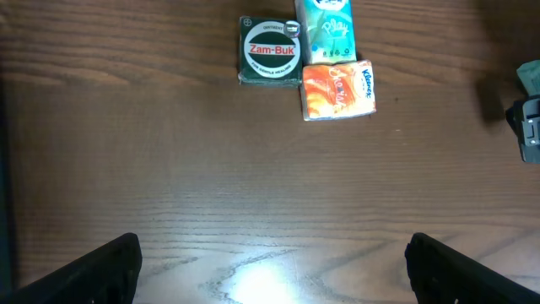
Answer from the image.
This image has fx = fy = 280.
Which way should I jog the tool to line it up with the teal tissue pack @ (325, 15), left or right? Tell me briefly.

Looks like right.

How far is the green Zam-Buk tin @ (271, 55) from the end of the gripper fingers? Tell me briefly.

21.7 cm, roughly.

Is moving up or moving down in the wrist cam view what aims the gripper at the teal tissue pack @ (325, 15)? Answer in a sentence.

It's up.

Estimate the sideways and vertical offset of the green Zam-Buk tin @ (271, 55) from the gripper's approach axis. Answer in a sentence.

It's 0.1 cm left and 3.9 cm up.

